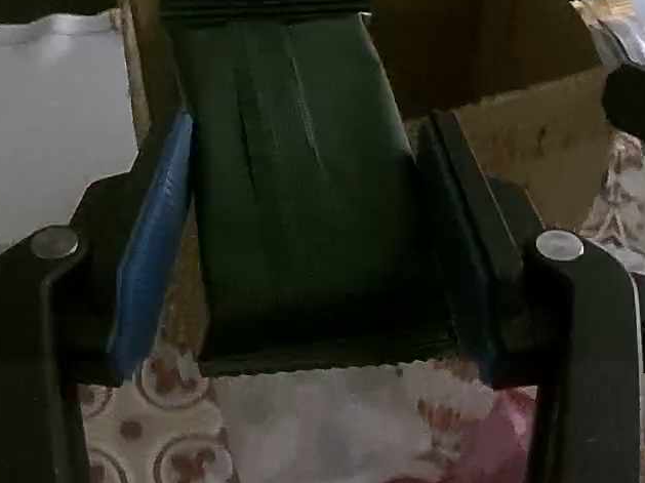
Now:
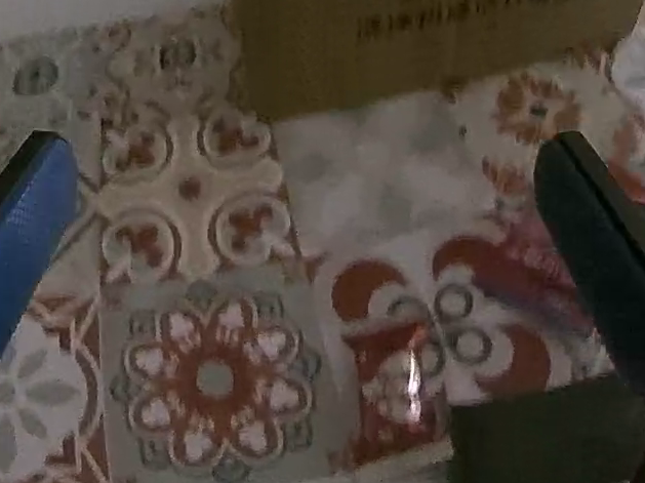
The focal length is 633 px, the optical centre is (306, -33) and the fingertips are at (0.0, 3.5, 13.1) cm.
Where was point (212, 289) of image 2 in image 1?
out of view
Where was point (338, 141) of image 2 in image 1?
[276, 383]
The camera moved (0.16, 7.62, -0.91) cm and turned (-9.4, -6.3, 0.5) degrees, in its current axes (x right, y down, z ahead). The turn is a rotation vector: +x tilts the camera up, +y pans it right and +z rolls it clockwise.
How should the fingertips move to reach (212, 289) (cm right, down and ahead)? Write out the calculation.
Match in image 1: out of view, so can't triangulate
Estimated depth ≈ 24.3 cm
Right of the camera ≈ -4.0 cm
Down from the camera ≈ 13.7 cm
Offset = (right, down, depth) - fingertips = (-4.0, 13.7, 24.3) - (0.0, 3.5, 13.1) = (-4.0, 10.2, 11.2) cm
If I closed now, would that point be between the fingertips? no
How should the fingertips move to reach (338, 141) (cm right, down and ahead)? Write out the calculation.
Match in image 1: (276, 383)
Lens distortion: too large to triangulate
Estimated depth ≈ 30.8 cm
Right of the camera ≈ 1.6 cm
Down from the camera ≈ 8.7 cm
Offset = (right, down, depth) - fingertips = (1.6, 8.7, 30.8) - (0.0, 3.5, 13.1) = (1.6, 5.2, 17.7) cm
If I closed now, would that point be between the fingertips? no
